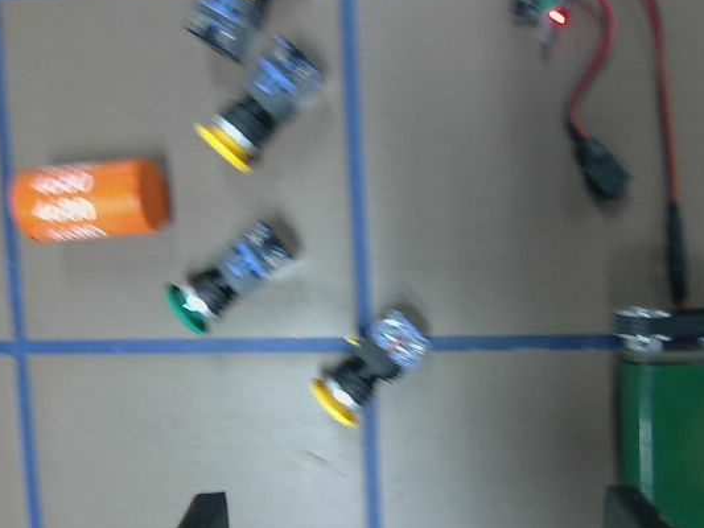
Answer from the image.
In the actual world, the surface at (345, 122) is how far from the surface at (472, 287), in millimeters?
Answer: approximately 133 millimetres
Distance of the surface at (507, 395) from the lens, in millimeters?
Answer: approximately 390 millimetres
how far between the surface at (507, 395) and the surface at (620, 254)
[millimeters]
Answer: approximately 113 millimetres
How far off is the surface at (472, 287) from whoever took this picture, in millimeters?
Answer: approximately 390 millimetres
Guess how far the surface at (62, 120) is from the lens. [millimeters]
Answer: approximately 417 millimetres
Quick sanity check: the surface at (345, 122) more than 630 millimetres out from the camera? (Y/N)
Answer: N
